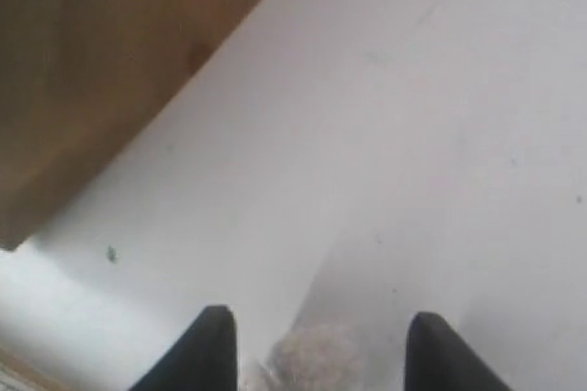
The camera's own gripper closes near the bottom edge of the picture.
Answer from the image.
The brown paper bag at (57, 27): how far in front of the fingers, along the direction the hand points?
1.2 centimetres.
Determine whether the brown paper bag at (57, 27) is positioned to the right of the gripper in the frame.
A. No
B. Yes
A
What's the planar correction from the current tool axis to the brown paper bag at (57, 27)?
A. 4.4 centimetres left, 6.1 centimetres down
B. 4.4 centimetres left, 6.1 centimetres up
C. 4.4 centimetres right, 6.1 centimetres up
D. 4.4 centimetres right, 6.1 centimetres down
B
